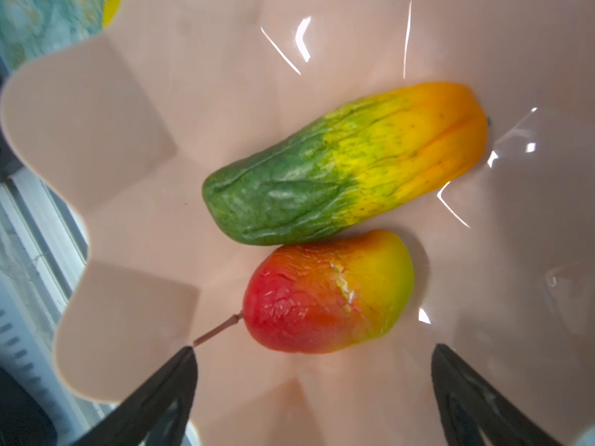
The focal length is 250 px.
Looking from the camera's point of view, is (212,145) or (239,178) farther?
(212,145)

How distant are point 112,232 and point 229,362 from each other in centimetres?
8.0

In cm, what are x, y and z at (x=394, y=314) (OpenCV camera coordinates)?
(4.3, 3.8, 10.8)

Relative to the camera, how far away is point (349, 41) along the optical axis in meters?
0.108

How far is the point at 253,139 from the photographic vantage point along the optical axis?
0.131m

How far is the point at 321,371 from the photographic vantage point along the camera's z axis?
13.6 centimetres

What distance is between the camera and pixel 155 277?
5.12 inches

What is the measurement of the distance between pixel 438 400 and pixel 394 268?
0.047m

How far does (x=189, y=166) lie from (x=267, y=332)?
0.283 feet

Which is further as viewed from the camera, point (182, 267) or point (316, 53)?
point (182, 267)

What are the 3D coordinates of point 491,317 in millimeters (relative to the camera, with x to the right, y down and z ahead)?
(101, 46, 125)

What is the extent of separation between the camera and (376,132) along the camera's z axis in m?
0.090

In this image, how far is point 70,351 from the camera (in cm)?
10.6

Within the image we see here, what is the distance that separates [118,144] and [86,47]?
0.113ft

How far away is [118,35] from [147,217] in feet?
0.237

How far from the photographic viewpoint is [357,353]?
136 millimetres

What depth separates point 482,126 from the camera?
96mm

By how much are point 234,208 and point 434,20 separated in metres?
0.115

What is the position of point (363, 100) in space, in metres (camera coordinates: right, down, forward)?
(0.026, -0.045, 0.095)

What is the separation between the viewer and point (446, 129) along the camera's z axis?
0.091m

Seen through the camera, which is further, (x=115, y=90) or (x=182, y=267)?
(x=182, y=267)
